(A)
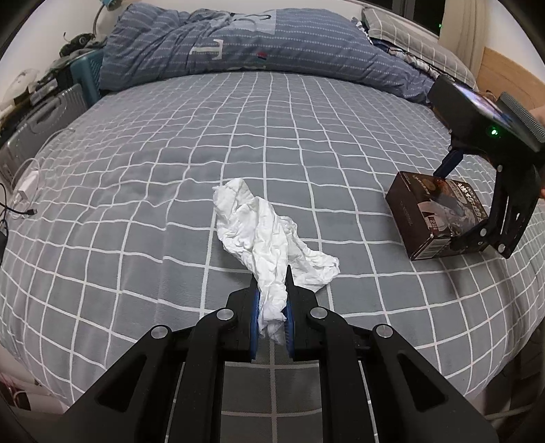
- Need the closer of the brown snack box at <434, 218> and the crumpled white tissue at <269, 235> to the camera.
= crumpled white tissue
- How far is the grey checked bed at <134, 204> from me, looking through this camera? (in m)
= 0.201
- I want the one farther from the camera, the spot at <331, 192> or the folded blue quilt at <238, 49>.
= folded blue quilt at <238, 49>
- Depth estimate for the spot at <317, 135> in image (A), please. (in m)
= 0.317
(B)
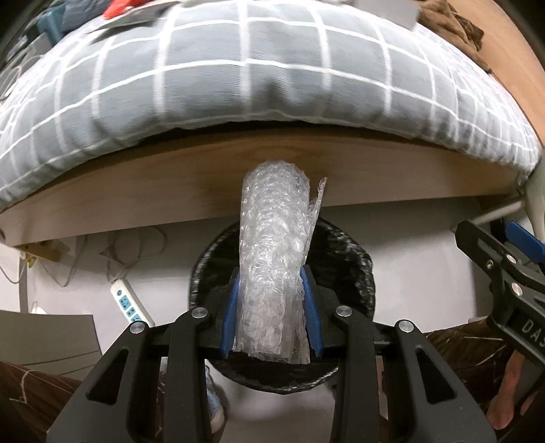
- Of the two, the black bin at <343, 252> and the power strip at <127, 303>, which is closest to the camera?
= black bin
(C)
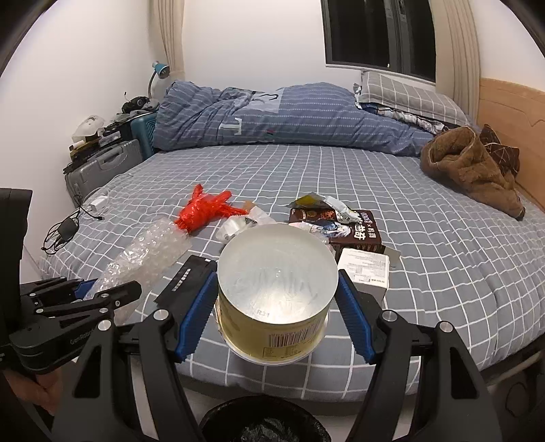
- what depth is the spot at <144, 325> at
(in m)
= 0.060
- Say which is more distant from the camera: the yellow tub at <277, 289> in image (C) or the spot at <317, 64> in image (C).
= spot at <317, 64> in image (C)
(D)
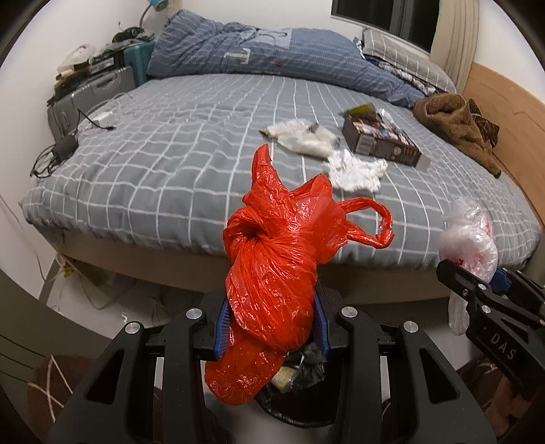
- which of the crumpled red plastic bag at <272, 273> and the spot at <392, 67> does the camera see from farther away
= spot at <392, 67>
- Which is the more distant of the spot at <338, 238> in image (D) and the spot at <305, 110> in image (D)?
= spot at <305, 110> in image (D)
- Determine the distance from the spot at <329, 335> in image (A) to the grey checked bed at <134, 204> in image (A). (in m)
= 0.229
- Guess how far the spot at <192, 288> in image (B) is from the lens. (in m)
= 0.272
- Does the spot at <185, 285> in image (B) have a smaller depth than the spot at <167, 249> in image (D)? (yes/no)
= No
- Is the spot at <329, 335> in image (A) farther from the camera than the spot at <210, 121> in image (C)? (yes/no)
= No
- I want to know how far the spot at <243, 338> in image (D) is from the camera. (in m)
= 0.078
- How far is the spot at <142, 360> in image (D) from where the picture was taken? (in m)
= 0.051
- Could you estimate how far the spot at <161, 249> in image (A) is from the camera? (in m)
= 0.164
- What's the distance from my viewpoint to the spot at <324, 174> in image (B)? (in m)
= 0.234
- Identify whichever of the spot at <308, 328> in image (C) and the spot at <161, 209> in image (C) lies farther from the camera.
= spot at <161, 209> in image (C)
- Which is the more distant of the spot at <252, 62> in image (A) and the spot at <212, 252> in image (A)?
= spot at <252, 62> in image (A)
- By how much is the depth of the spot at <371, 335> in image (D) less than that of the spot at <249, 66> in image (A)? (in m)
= 0.561
